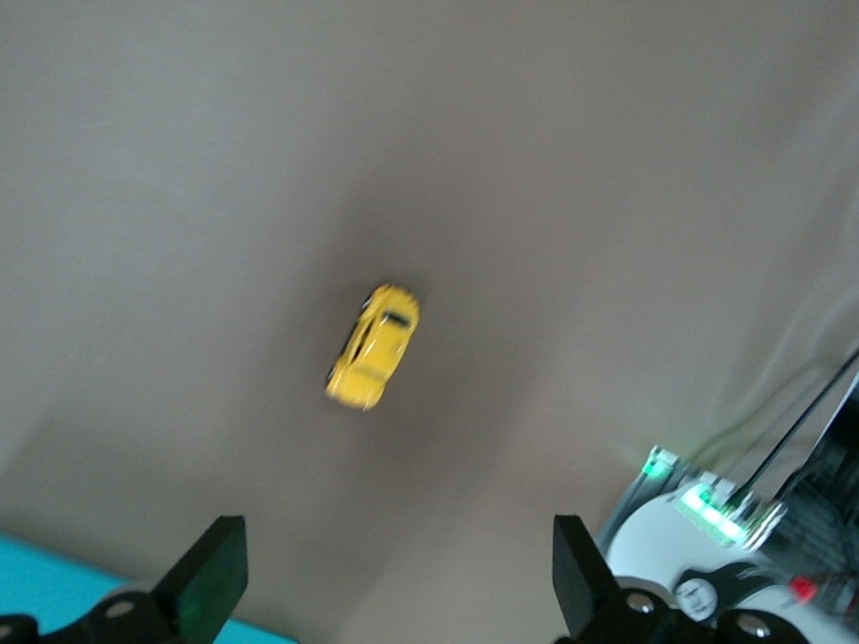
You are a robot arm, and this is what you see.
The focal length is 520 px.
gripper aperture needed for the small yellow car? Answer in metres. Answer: 0.045 metres
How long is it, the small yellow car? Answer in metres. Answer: 0.108 metres
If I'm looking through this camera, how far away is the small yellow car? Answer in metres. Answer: 0.420 metres
